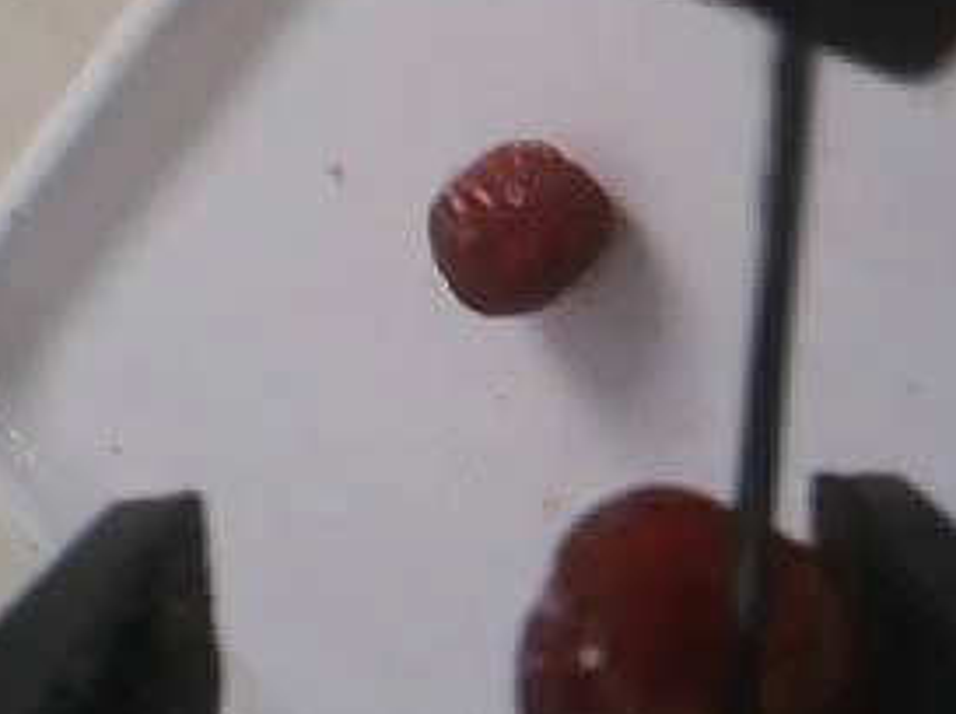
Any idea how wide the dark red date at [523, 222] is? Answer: 2.5 centimetres or so.
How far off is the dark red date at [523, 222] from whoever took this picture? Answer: It's 23.5 centimetres away.
